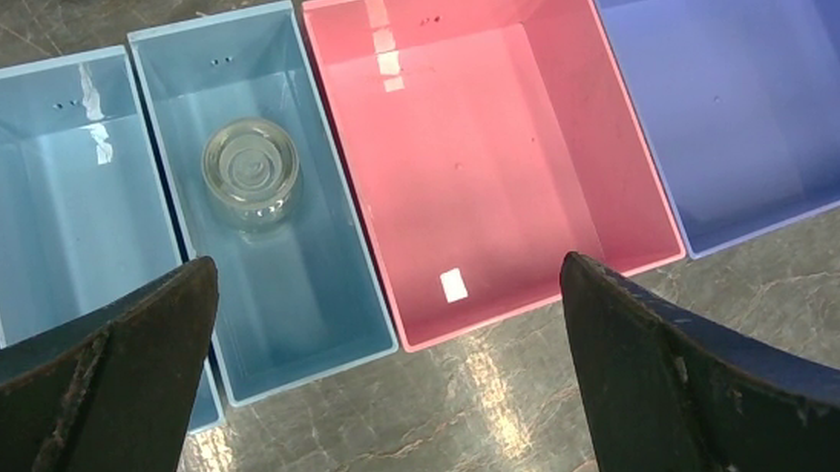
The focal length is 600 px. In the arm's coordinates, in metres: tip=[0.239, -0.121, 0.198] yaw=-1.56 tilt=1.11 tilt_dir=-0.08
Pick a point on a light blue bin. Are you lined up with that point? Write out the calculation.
Light blue bin: pixel (310, 285)
Spot straight below the gripper: (332, 303)
Error right in the image ~ -0.012 m
Error up in the image ~ 0.010 m
Image right, in the arm's axes = (cos(yaw), sin(yaw)) = (cos(-1.56), sin(-1.56)) = (0.011, -1.000)
Image up, in the arm's axes = (-sin(yaw), cos(yaw)) = (1.000, 0.011)
Move = error right * image right + error up * image up = -0.012 * (0.011, -1.000) + 0.010 * (1.000, 0.011) = (0.010, 0.012) m
Target = tip + move = (0.239, -0.121) + (0.010, 0.012) = (0.249, -0.109) m
Distance to move = sqrt(0.010**2 + 0.012**2) = 0.016 m
Lined up (within 0.02 m)? 0.016 < 0.02, so yes
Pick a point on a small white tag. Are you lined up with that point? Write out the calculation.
Small white tag: pixel (451, 282)
Spot straight below the gripper: (332, 303)
Error right in the image ~ 0.067 m
Error up in the image ~ 0.011 m
Image right, in the arm's axes = (cos(yaw), sin(yaw)) = (cos(-1.56), sin(-1.56)) = (0.011, -1.000)
Image up, in the arm's axes = (-sin(yaw), cos(yaw)) = (1.000, 0.011)
Move = error right * image right + error up * image up = 0.067 * (0.011, -1.000) + 0.011 * (1.000, 0.011) = (0.012, -0.067) m
Target = tip + move = (0.239, -0.121) + (0.012, -0.067) = (0.251, -0.188) m
Distance to move = sqrt(0.012**2 + (-0.067)**2) = 0.068 m
Lined up (within 0.02 m)? 0.068 >= 0.02, so no
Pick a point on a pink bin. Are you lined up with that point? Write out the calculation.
Pink bin: pixel (479, 101)
Spot straight below the gripper: (332, 303)
Error right in the image ~ 0.086 m
Error up in the image ~ 0.120 m
Image right, in the arm's axes = (cos(yaw), sin(yaw)) = (cos(-1.56), sin(-1.56)) = (0.011, -1.000)
Image up, in the arm's axes = (-sin(yaw), cos(yaw)) = (1.000, 0.011)
Move = error right * image right + error up * image up = 0.086 * (0.011, -1.000) + 0.120 * (1.000, 0.011) = (0.121, -0.085) m
Target = tip + move = (0.239, -0.121) + (0.121, -0.085) = (0.360, -0.206) m
Distance to move = sqrt(0.121**2 + (-0.085)**2) = 0.148 m
Lined up (within 0.02 m)? 0.148 >= 0.02, so no
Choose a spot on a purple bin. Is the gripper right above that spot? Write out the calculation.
Purple bin: pixel (754, 55)
Spot straight below the gripper: (332, 303)
Error right in the image ~ 0.287 m
Error up in the image ~ 0.167 m
Image right, in the arm's axes = (cos(yaw), sin(yaw)) = (cos(-1.56), sin(-1.56)) = (0.011, -1.000)
Image up, in the arm's axes = (-sin(yaw), cos(yaw)) = (1.000, 0.011)
Move = error right * image right + error up * image up = 0.287 * (0.011, -1.000) + 0.167 * (1.000, 0.011) = (0.170, -0.285) m
Target = tip + move = (0.239, -0.121) + (0.170, -0.285) = (0.409, -0.406) m
Distance to move = sqrt(0.170**2 + (-0.285)**2) = 0.332 m
Lined up (within 0.02 m)? 0.332 >= 0.02, so no
